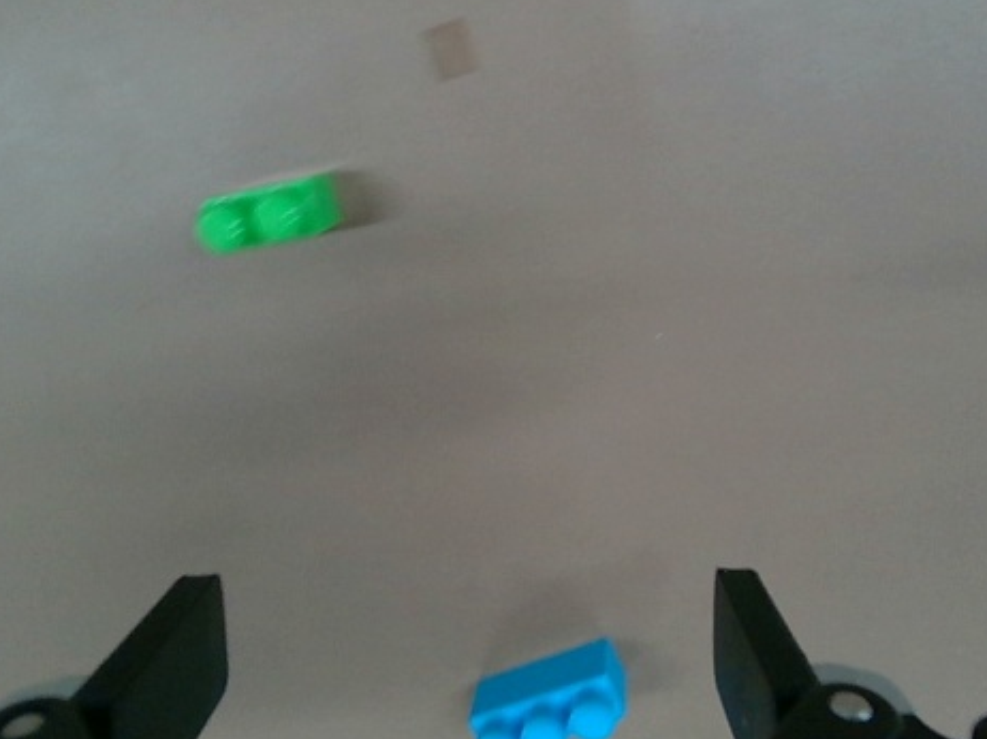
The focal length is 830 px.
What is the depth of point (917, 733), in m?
0.104
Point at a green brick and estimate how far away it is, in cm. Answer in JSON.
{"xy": [289, 210], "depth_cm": 44.5}
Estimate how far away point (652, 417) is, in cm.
49.7
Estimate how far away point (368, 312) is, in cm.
49.9
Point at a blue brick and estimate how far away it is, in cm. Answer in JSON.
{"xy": [545, 701], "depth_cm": 50.9}
